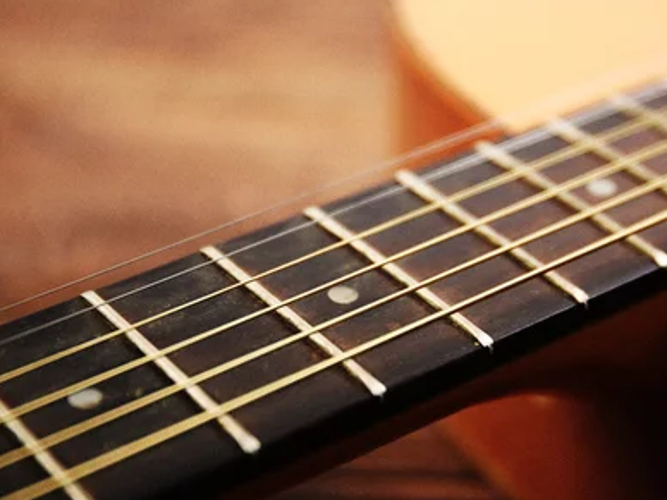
[request] Report the depth value at the metal fret located at (489,232). Answer in metres.
[reply] ~0.316 m
